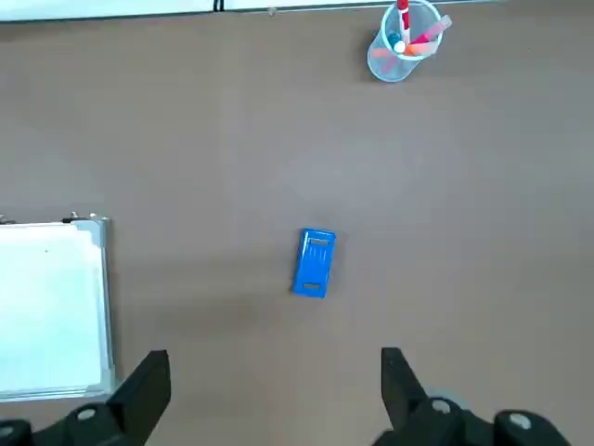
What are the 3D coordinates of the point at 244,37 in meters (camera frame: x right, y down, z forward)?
(-0.089, -0.309, 0.590)

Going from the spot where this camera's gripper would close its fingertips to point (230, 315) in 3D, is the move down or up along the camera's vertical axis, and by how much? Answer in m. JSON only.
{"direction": "down", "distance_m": 0.099}

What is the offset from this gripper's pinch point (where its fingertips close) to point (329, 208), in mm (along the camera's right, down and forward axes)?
(60, -82, 450)

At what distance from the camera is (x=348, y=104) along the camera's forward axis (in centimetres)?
59.9

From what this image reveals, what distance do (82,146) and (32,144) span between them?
0.263 feet

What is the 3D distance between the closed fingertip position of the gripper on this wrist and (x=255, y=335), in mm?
480

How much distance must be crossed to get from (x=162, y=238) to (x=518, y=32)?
0.69 m

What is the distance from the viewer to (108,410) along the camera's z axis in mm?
103

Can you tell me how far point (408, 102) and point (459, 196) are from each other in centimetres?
18.1

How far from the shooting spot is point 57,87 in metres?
0.58

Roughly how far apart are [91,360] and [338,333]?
1.369ft

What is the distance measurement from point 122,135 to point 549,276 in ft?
2.52

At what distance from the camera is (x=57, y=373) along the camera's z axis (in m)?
0.60

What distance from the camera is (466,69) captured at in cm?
60.2

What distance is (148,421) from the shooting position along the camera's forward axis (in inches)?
4.77

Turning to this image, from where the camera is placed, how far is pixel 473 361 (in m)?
0.62

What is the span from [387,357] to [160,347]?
0.57 metres

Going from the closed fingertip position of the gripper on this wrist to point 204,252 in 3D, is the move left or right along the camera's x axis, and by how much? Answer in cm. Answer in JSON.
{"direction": "left", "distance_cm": 14.9}

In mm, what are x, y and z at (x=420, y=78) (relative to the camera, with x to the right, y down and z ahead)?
(206, -246, 601)

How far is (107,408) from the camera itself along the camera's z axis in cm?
10.4

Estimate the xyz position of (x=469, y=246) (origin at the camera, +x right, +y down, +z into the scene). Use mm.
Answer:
(294, 38, 615)

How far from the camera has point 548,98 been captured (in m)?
0.61
